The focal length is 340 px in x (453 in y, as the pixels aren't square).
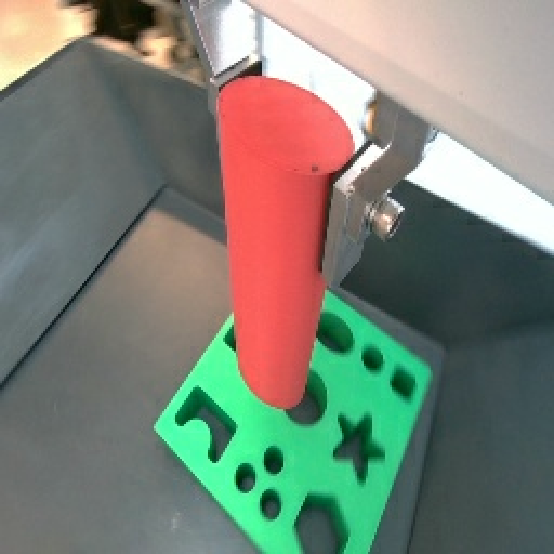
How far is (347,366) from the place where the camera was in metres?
0.399

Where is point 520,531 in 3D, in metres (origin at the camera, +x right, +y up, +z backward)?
(0.224, -0.171, -0.301)

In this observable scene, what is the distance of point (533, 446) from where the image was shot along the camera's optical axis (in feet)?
1.077

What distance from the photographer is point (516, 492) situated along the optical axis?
31.8 cm

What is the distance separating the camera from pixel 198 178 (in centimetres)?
55.1

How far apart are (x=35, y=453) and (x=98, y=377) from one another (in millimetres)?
89

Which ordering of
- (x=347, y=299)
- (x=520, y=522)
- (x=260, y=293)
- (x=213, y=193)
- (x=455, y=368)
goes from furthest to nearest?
(x=213, y=193)
(x=347, y=299)
(x=455, y=368)
(x=520, y=522)
(x=260, y=293)

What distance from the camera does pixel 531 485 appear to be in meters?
0.313

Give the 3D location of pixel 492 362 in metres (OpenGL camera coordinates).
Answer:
(0.269, -0.078, -0.407)

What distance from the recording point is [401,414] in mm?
376

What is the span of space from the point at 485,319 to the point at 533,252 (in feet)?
0.279

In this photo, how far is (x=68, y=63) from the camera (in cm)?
51.1

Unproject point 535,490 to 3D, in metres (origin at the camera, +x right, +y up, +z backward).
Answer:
(0.244, -0.147, -0.309)

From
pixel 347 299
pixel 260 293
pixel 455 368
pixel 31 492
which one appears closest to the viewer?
pixel 260 293

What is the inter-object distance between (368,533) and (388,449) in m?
0.067

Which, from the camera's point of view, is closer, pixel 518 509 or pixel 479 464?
pixel 518 509

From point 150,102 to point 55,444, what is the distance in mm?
387

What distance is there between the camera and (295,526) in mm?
366

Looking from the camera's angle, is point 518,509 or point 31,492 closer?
point 518,509

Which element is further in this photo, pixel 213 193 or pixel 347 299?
pixel 213 193

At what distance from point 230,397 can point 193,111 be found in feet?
1.042

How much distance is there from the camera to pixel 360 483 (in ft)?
1.148

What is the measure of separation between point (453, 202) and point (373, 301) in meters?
0.151
